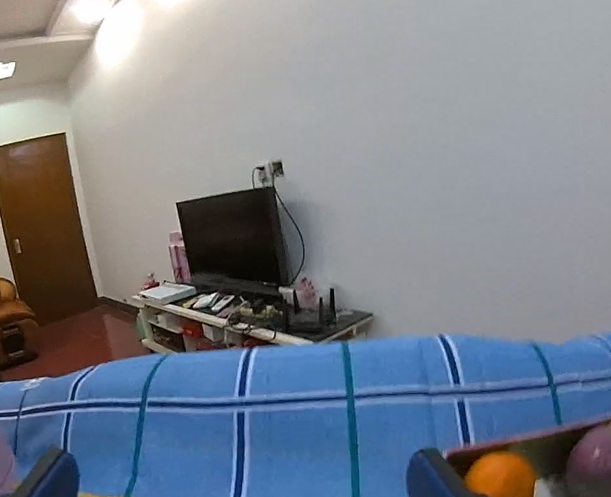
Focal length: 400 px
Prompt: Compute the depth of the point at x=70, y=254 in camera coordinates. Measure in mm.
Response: Its depth is about 3788 mm.

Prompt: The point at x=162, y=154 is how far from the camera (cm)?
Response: 250.5 cm, roughly.

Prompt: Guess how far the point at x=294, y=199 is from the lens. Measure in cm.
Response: 177.8 cm, roughly.

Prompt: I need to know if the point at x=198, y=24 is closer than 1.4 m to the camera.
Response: No.

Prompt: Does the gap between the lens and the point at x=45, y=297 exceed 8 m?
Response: No.

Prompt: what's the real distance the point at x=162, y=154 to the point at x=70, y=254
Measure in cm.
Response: Looks like 215.3 cm.

